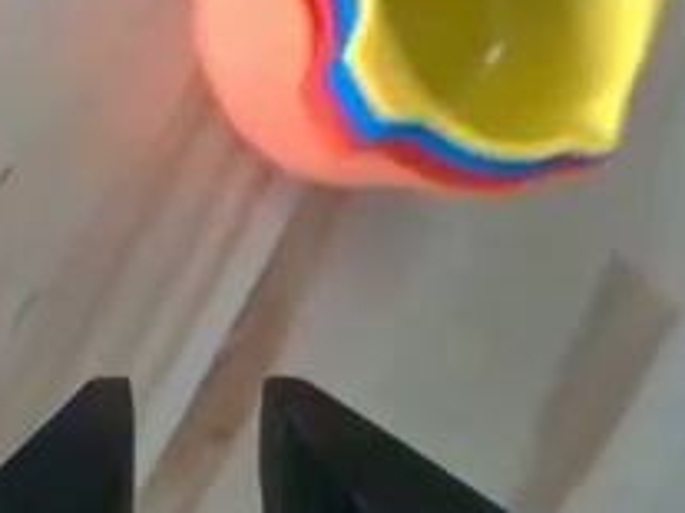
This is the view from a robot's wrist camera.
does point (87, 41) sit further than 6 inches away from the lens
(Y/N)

Y.

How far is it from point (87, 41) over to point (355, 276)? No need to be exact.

Around 3 inches.

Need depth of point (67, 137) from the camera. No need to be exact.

9 inches, roughly.

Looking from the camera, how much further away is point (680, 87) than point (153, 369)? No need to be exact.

By about 4 inches.

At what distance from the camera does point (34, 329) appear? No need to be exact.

9 inches.

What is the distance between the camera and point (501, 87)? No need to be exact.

9 inches.

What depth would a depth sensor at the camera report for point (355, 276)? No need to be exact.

The camera is 11 inches from point (355, 276).

